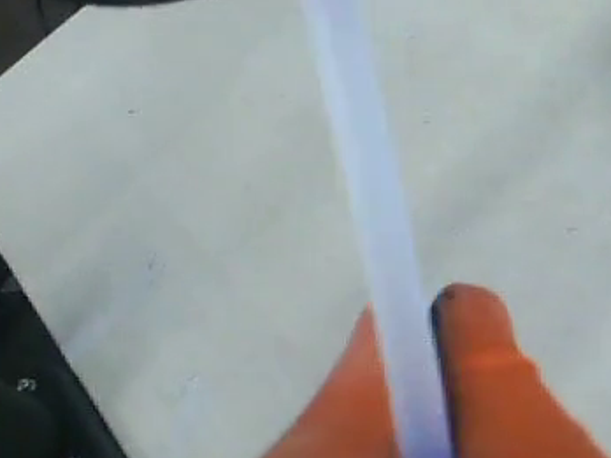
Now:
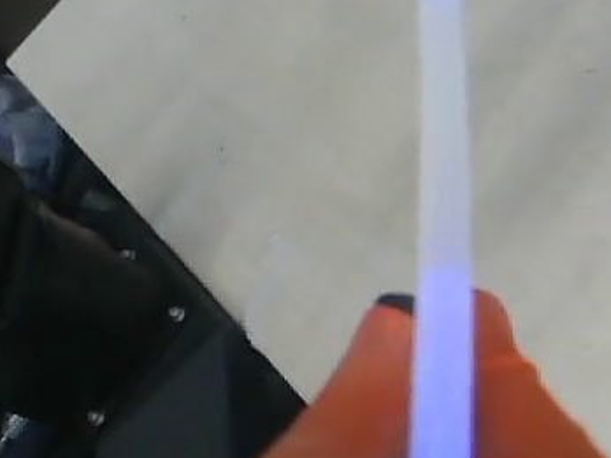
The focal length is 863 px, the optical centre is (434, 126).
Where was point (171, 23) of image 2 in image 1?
[115, 115]
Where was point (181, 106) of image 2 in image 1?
[113, 209]
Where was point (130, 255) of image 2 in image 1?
[29, 385]
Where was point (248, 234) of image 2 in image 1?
[169, 372]
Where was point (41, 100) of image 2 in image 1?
out of view
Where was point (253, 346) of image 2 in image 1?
out of view
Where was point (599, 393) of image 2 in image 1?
out of view
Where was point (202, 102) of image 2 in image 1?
[137, 209]
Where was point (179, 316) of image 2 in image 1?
out of view
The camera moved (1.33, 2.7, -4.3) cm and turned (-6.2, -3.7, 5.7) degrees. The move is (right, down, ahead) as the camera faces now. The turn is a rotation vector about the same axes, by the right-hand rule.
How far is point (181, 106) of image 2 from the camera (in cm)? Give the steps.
In image 1: (113, 209)
Lens distortion: small
Corrected for the turn = (113, 209) rotated by (6.2, 3.7, -5.7) degrees = (182, 143)
Shift in y = 143 - 106 = 37 px
Pixels from centre = 143 - 126 = 17 px
Depth = (focal length · move down - pixels from centre · move ahead) / shift = (863 · 2.7 - 17 · (-4.3)) / 37 = (2330.1 - (-73.1)) / 37 = 2403.2 / 37 = 65.0 cm
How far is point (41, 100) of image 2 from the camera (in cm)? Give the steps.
In image 1: out of view, so can't triangulate
Depth ≈ 78.6 cm
